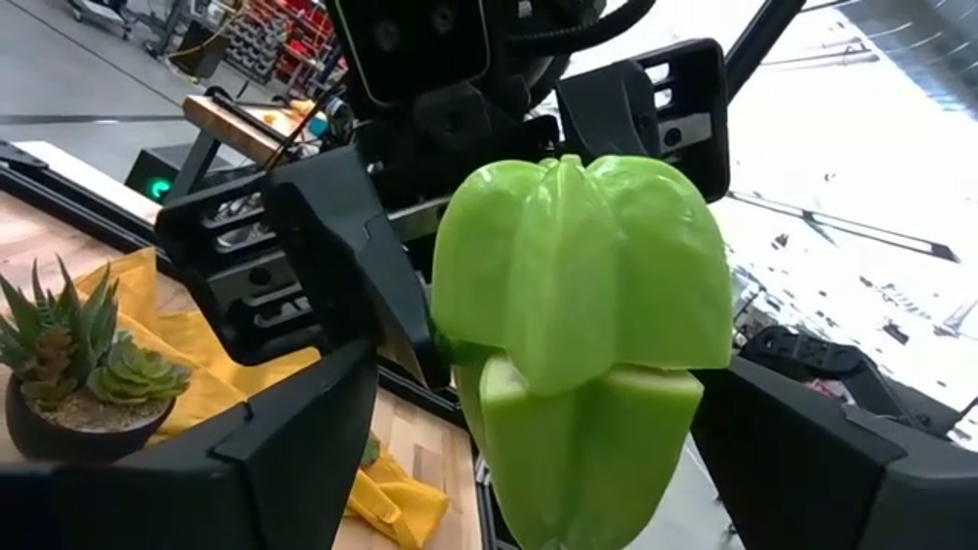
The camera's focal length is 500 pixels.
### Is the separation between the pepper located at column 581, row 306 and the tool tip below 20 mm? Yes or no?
no

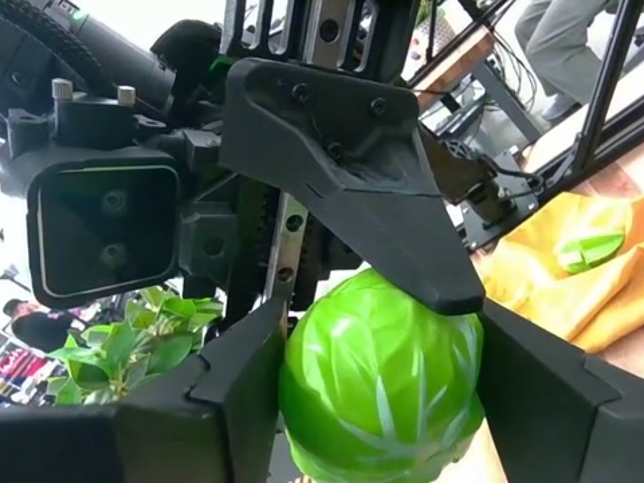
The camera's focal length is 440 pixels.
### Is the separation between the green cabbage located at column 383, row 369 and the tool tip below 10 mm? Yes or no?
no

